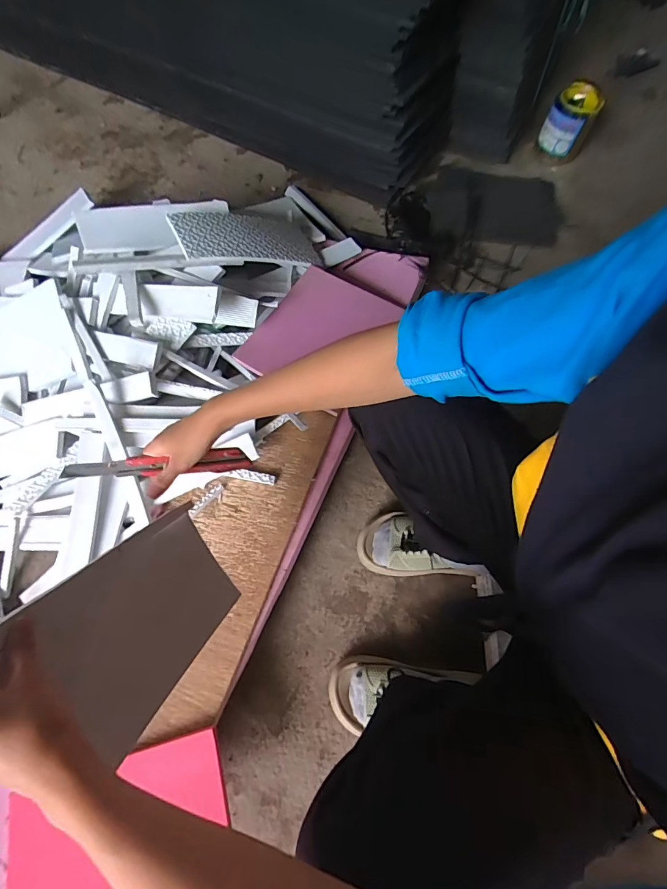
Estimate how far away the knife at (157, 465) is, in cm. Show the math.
Opposite edges: (61, 473), (249, 459)
Real span across the view ≈ 21.5 cm
Span in the image = √((249 - 61)² + (473 - 459)²) = 189 px
Focal length ≈ 420 px
Depth = focal length × real span / span in the image = 420 × 21.5 / 189 = 47.8 cm
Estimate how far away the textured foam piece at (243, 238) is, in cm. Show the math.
Opposite edges: (175, 234), (310, 241)
Real span across the view ≈ 25.7 cm
Span in the image = √((310 - 175)² + (241 - 234)²) = 135 px
Depth = focal length × real span / span in the image = 420 × 25.7 / 135 = 80.0 cm
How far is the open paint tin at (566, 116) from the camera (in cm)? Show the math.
Opposite edges: (590, 82), (548, 158)
Real span across the view ≈ 23.0 cm
Span in the image = √((590 - 548)² + (158 - 82)²) = 87 px
Depth = focal length × real span / span in the image = 420 × 23.0 / 87 = 111.0 cm
